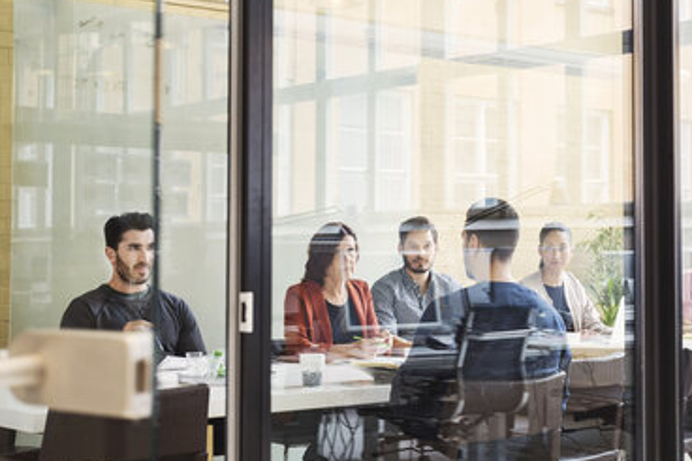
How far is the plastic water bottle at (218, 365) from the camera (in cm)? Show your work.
Edges: (218, 349), (218, 378)
True size ≈ 6.9 cm
Apparent size = 378 - 349 = 29 px
Focal length ≈ 1210 px
Distance from the camera = focal length · true size / apparent size = 1210 · 6.9 / 29 = 287.9 cm
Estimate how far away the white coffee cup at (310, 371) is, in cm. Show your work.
Edges: (312, 352), (312, 387)
True size ≈ 8.2 cm
Apparent size = 387 - 352 = 35 px
Distance from the camera = focal length · true size / apparent size = 1210 · 8.2 / 35 = 283.5 cm
